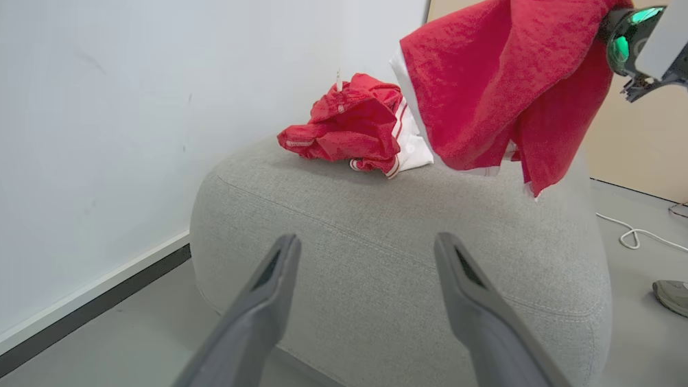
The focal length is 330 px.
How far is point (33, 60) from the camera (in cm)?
40.2
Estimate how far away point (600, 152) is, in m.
1.40
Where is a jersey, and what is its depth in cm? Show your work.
Pixel: (352, 127)
Opposite edges: (350, 167), (372, 77)
Span in pixels = √((372 - 350)² + (167 - 77)²) = 93 px
True span ≈ 12.5 cm
Depth = focal length · true span / span in pixels = 330 · 12.5 / 93 = 44.4 cm
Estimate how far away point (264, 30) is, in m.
0.72
